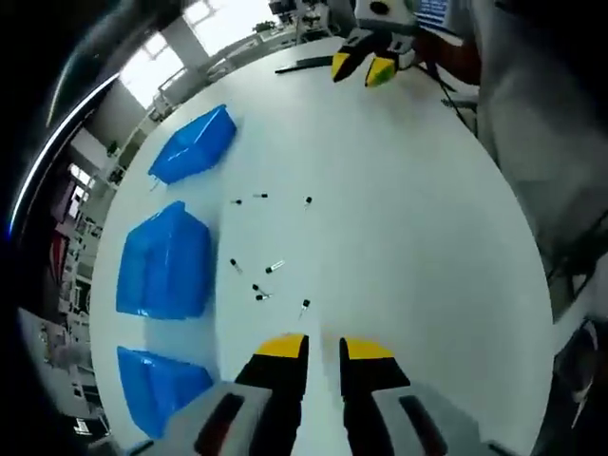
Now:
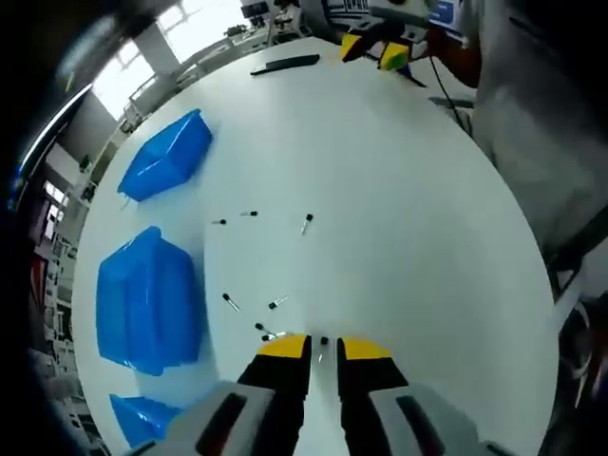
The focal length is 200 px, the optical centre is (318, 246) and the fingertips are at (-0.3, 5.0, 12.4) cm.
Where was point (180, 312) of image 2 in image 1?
[193, 272]
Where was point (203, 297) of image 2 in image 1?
[215, 262]
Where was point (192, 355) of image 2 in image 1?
[198, 309]
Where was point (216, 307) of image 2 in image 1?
[224, 270]
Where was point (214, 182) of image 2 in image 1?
[235, 169]
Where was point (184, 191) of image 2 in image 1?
[210, 175]
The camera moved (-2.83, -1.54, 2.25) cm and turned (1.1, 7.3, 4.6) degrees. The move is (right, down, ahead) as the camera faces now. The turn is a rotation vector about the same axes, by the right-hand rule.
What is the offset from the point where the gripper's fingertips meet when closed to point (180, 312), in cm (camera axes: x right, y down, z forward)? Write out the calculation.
Same point in image 1: (193, 272)
Lens distortion: too large to triangulate
Estimated depth ≈ 13.3 cm
Right of the camera ≈ -11.7 cm
Down from the camera ≈ 5.5 cm
Offset = (right, down, depth) - fingertips = (-11.7, 5.5, 13.3) - (-0.3, 5.0, 12.4) = (-11.4, 0.5, 0.9) cm
Between the fingers? no
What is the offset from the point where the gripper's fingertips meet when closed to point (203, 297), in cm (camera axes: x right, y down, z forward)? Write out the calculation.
Same point in image 1: (215, 262)
Lens distortion: too large to triangulate
Estimated depth ≈ 15.7 cm
Right of the camera ≈ -10.5 cm
Down from the camera ≈ 4.7 cm
Offset = (right, down, depth) - fingertips = (-10.5, 4.7, 15.7) - (-0.3, 5.0, 12.4) = (-10.2, -0.3, 3.3) cm
Between the fingers? no
